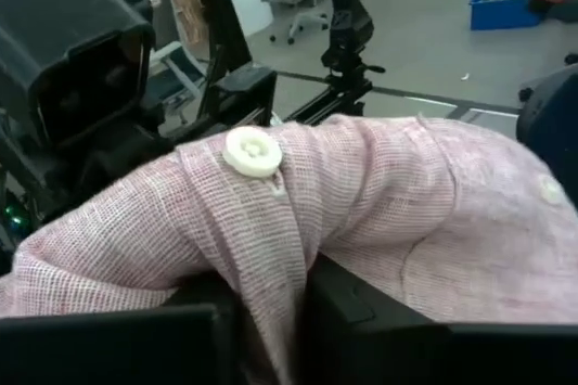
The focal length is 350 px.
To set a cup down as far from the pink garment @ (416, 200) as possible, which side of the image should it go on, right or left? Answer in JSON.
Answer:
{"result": "left"}
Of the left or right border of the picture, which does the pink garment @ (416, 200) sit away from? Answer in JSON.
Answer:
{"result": "left"}
